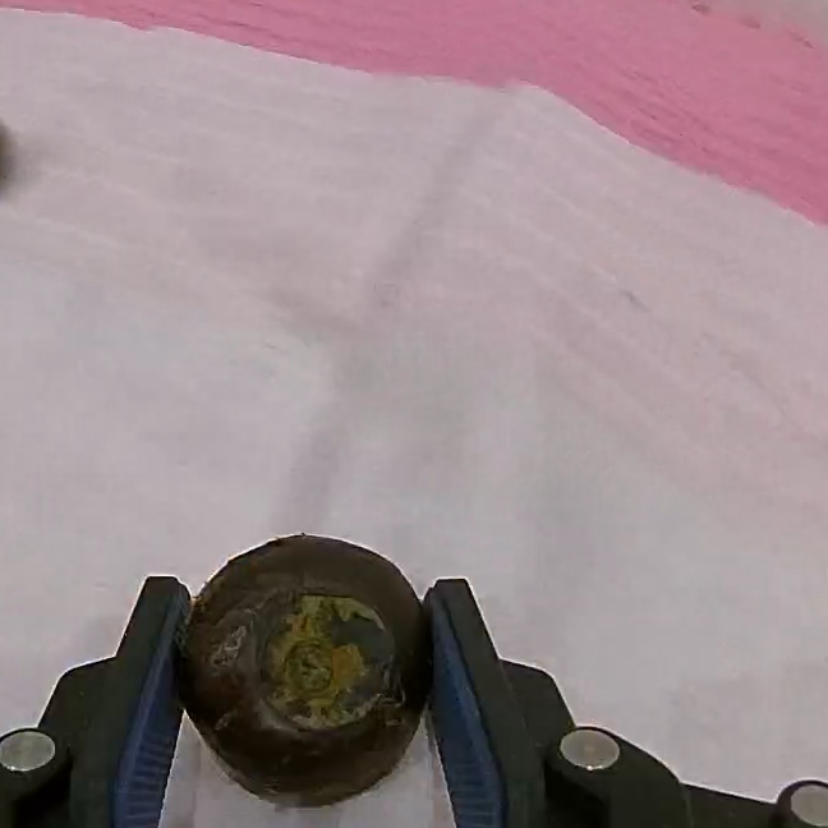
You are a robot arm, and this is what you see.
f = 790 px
(1) If the image is given a quarter turn clockwise, would the pink strip end up below or above the dark brown round fruit @ <307, 648>?
[A] below
[B] above
Solution: [A]
(2) Does the dark brown round fruit @ <307, 648> fail to be farther from the lens than the pink strip?
[A] yes
[B] no
Solution: [A]
(3) Which vertical rule-of-thirds line is the pink strip farther from: right or left?
[A] left
[B] right
Solution: [A]
(4) In a camera frame with z pointing forward, is the z-offset from the pink strip to the dark brown round fruit @ <307, 648> positive or negative?
[A] positive
[B] negative
Solution: [B]
(5) After a quarter turn clockwise of the image, which of the dark brown round fruit @ <307, 648> or the pink strip lies closer to the right edge?
[A] the dark brown round fruit
[B] the pink strip
Solution: [B]
